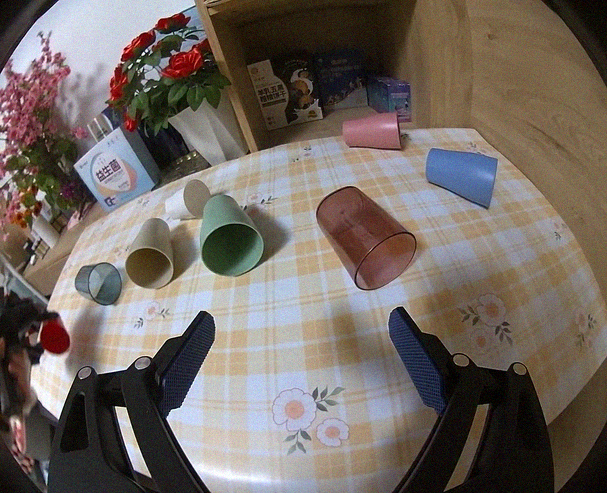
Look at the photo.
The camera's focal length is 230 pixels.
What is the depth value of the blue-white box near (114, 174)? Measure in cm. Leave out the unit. 54.2
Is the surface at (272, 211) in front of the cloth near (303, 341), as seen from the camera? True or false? false
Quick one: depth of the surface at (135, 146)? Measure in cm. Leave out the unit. 51.1
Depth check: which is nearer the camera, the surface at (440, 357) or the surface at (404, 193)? surface at (440, 357)
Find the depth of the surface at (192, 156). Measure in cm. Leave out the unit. 67.5
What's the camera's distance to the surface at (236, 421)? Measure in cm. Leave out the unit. 16.7
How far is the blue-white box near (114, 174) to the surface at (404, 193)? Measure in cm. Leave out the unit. 79.4
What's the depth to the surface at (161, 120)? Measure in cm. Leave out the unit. 38.4
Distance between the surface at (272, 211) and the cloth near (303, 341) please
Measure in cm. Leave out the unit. 19.8
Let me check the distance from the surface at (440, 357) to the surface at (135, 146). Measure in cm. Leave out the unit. 77.7
